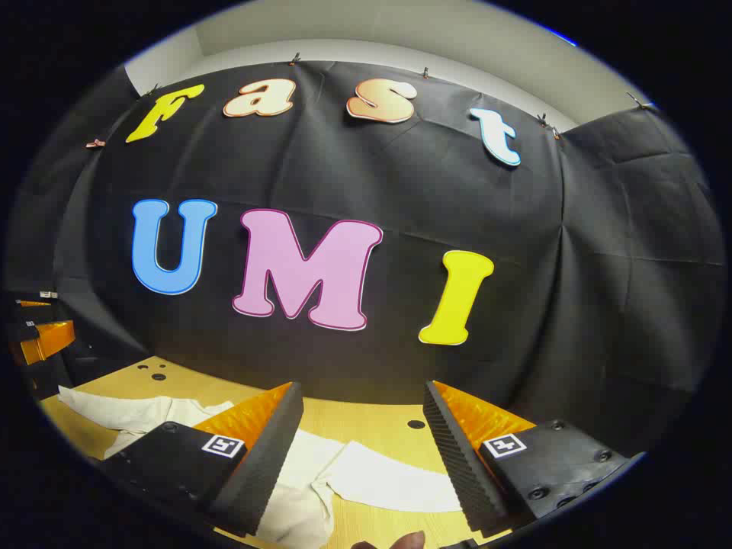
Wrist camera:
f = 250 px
Next, the distance between the light wooden table at (362, 422) and the spot at pixel (511, 261).
Answer: 70cm
Between the spot at pixel (248, 174) and the spot at pixel (497, 355), how far is it?
Answer: 98cm
What is the direct line distance between the spot at pixel (322, 201) and the spot at pixel (403, 338)?
Answer: 47cm
How much distance separates the camera from the light wooden table at (362, 422)?
Answer: 59cm
Which of the spot at pixel (248, 174) or the spot at pixel (497, 355) is the shorter distance from the camera?
Answer: the spot at pixel (248, 174)
Tell me the distance from the viewpoint to the spot at pixel (511, 261).
Answer: 65cm
